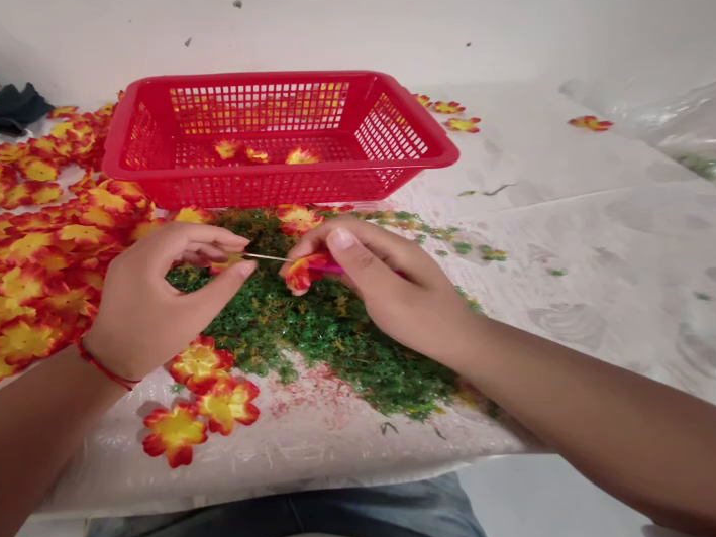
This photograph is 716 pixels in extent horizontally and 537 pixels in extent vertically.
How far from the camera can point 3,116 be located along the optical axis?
0.965 feet

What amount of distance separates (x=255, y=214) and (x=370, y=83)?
29.6 cm

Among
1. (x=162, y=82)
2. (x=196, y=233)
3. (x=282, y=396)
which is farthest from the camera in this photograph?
(x=162, y=82)

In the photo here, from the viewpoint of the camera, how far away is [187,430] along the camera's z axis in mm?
217

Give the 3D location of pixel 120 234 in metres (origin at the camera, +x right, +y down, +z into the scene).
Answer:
(-0.231, -0.045, 0.262)

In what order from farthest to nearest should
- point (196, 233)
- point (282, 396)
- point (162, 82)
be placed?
point (162, 82) → point (282, 396) → point (196, 233)

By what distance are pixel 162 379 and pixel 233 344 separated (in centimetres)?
6.9

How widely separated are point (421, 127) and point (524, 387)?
0.322m

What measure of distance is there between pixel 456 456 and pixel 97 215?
41.3cm

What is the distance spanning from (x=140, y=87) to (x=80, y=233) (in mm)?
269

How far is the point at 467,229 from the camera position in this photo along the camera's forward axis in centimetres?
43.7

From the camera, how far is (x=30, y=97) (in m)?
0.331

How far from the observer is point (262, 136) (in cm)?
43.5

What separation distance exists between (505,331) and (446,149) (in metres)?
0.225

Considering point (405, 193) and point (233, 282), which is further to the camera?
point (405, 193)

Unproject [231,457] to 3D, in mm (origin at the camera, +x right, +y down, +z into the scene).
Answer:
(-89, 184, 222)

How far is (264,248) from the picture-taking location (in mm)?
313

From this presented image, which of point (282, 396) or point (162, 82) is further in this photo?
point (162, 82)

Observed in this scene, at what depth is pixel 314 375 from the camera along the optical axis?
27.9 centimetres

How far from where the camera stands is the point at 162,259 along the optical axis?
174 millimetres

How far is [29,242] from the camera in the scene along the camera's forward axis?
0.205 meters

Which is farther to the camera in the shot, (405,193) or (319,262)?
(405,193)

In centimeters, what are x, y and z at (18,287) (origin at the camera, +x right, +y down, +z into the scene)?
(-28.2, 2.5, 19.3)
